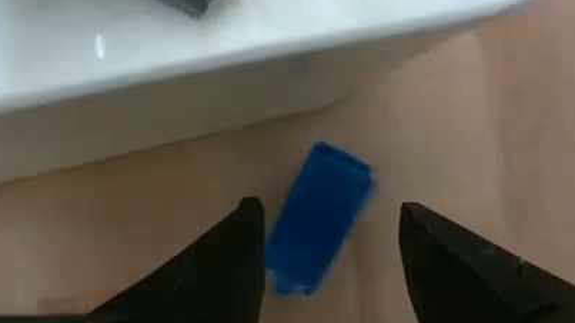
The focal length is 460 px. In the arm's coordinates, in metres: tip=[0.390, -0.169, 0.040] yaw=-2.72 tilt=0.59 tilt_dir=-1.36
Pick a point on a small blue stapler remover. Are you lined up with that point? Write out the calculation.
Small blue stapler remover: at (317, 217)
Going straight down, the gripper lands at: (313, 226)
Error right in the image ≈ 0.000 m
Error up in the image ≈ 0.003 m
Image right, in the arm's axes = (cos(yaw), sin(yaw)) = (cos(-2.72), sin(-2.72)) = (-0.912, -0.409)
Image up, in the arm's axes = (-sin(yaw), cos(yaw)) = (0.409, -0.912)
Move = error right * image right + error up * image up = 0.000 * (-0.912, -0.409) + 0.003 * (0.409, -0.912) = (0.001, -0.003) m
Target = tip + move = (0.390, -0.169) + (0.001, -0.003) = (0.391, -0.172) m
Distance to move = sqrt(0.001^2 + (-0.003)^2) = 0.003 m
Lined up (within 0.02 m)? 0.003 < 0.02, so yes
